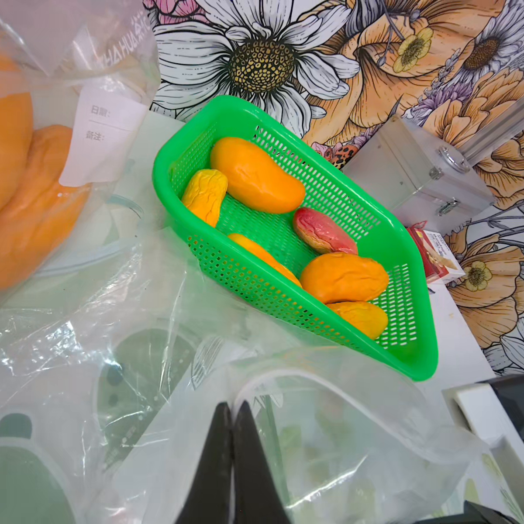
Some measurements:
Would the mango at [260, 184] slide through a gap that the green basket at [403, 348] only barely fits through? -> Yes.
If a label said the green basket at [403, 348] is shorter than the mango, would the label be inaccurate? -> Yes.
